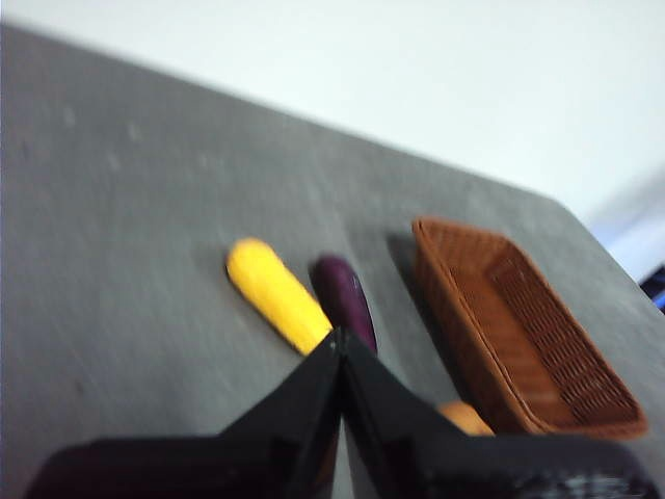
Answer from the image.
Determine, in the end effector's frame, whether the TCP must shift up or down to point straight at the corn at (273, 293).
down
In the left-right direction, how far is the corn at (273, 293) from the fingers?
5.7 centimeters left
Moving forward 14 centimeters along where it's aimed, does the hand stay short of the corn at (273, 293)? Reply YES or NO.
YES
